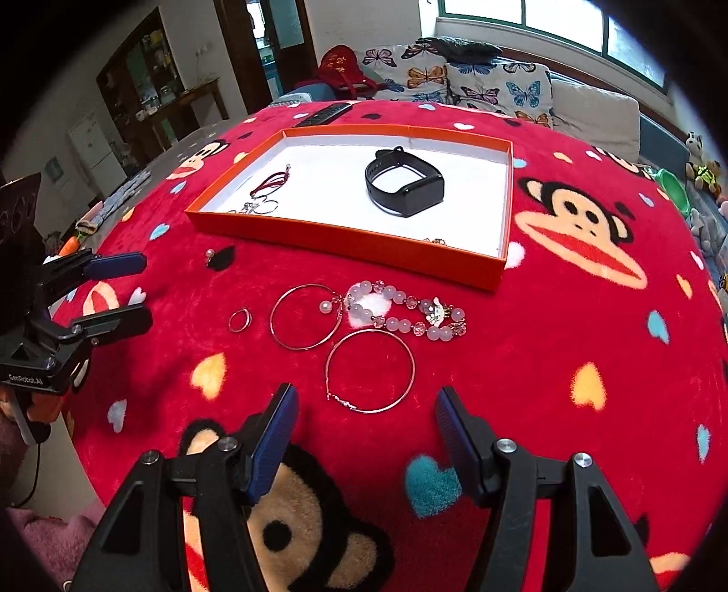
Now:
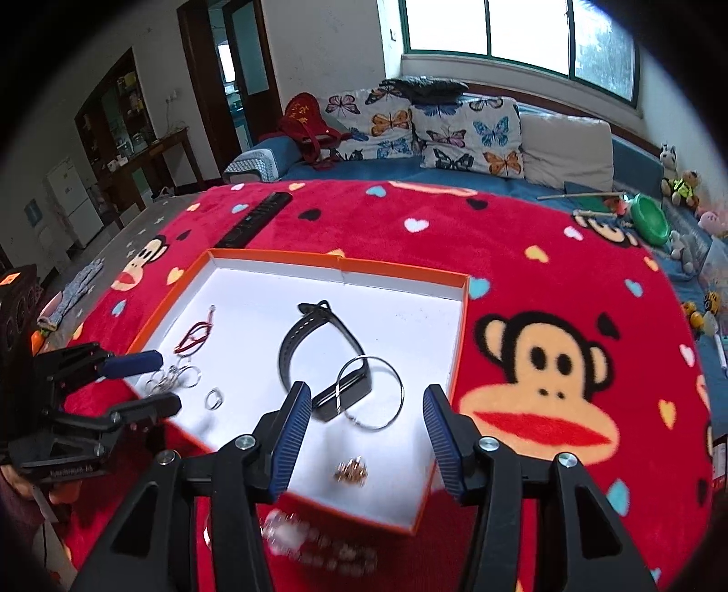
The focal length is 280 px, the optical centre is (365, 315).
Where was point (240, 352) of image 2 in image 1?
[320, 185]
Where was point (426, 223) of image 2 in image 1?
[471, 126]
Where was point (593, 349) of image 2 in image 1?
[614, 217]
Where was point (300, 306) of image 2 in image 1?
[378, 152]
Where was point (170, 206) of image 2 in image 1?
[221, 126]
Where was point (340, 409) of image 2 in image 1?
[419, 207]
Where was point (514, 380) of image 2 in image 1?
[554, 214]
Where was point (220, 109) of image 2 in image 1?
[252, 62]
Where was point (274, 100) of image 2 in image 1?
[308, 54]
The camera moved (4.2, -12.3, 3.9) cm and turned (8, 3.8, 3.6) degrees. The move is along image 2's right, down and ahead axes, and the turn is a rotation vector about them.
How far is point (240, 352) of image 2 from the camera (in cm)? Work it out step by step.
In image 1: (320, 185)
Lens distortion: too large to triangulate
Depth: about 23.0 cm
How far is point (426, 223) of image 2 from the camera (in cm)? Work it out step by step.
In image 1: (471, 126)
Lens distortion: too large to triangulate
Depth: about 32.3 cm
